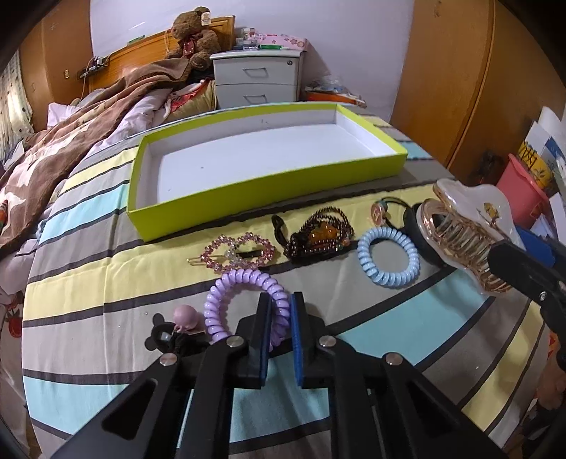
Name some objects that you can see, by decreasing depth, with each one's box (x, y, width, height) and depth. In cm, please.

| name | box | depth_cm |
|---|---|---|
| white nightstand | [210, 50, 92, 58] | 75.7 |
| green white box lid | [127, 102, 280, 140] | 20.3 |
| brown beaded hair clip | [272, 207, 82, 53] | 15.4 |
| pink beaded hair clip | [187, 232, 88, 42] | 14.2 |
| blue spiral hair tie | [357, 226, 63, 61] | 13.6 |
| purple spiral hair tie | [203, 268, 87, 83] | 11.9 |

